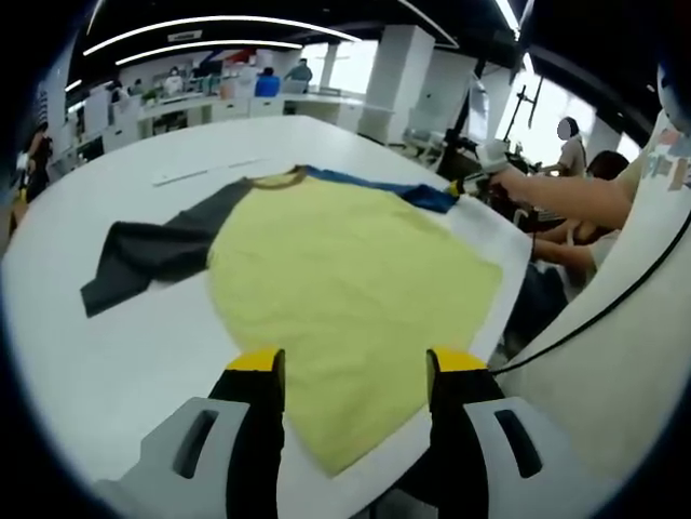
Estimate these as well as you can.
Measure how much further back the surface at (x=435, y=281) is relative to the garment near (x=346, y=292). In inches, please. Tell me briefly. 1.7 inches behind.
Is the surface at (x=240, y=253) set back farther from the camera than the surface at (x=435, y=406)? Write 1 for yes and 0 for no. 1
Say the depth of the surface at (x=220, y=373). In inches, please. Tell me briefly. 5.8 inches from the camera.
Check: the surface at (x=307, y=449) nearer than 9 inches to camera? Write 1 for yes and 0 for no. 1
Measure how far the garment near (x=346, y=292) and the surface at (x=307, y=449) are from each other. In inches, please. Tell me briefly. 6.3 inches
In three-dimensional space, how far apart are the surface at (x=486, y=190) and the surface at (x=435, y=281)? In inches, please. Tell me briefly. Looks like 12.5 inches.
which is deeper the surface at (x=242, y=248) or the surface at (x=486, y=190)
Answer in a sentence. The surface at (x=486, y=190) is further away.
